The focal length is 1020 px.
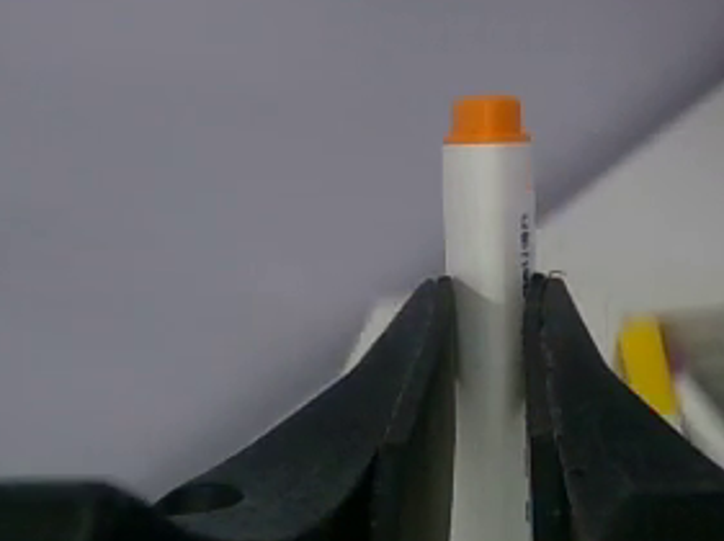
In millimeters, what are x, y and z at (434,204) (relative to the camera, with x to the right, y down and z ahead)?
(40, -36, 555)

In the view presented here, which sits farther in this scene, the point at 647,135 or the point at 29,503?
the point at 647,135

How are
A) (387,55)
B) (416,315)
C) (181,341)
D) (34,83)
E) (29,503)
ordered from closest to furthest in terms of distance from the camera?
(29,503) → (416,315) → (34,83) → (387,55) → (181,341)

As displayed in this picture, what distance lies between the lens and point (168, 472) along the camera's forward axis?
1.898ft

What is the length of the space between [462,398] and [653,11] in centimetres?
45.4

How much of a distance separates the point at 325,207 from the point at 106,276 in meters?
0.11

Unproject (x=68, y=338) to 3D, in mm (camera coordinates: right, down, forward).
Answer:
(-139, 31, 527)

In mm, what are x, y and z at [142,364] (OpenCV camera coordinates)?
(-108, 46, 546)

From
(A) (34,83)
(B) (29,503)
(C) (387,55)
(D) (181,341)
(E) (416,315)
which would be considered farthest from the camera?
(D) (181,341)

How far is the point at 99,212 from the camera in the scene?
0.50m

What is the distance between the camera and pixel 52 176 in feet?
1.60

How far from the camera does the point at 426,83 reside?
0.52 metres

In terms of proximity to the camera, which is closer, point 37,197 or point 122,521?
point 122,521

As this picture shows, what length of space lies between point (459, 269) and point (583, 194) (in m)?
0.43

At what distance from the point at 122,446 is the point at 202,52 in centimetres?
21.3

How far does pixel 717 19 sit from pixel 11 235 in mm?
391

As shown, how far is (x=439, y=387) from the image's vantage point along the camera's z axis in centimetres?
11.4

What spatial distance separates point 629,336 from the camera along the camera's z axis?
0.29 m

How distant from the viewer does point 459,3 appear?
0.51 metres

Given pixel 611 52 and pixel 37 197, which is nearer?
pixel 37 197

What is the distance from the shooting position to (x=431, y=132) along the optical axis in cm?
53.6

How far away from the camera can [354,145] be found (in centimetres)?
52.7

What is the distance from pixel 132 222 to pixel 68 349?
0.236ft
